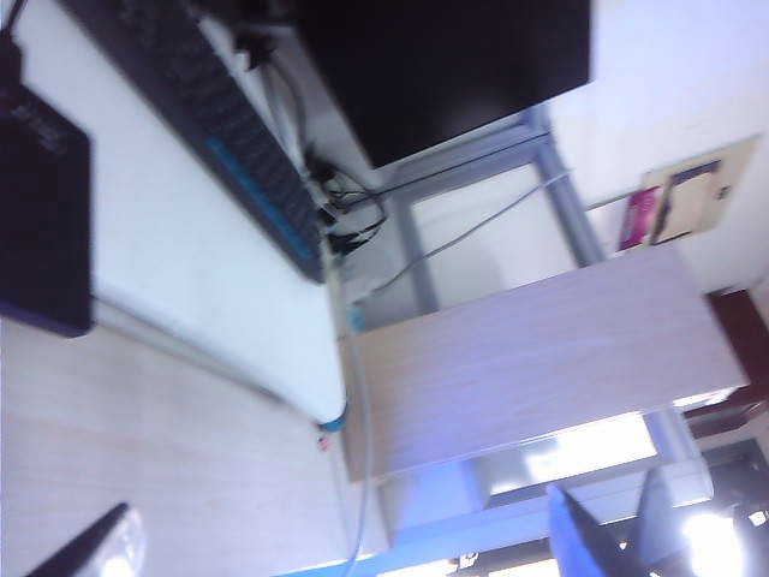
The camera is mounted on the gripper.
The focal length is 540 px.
The straight-line distance between the gripper tips and the keyboard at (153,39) is 15.3 inches.
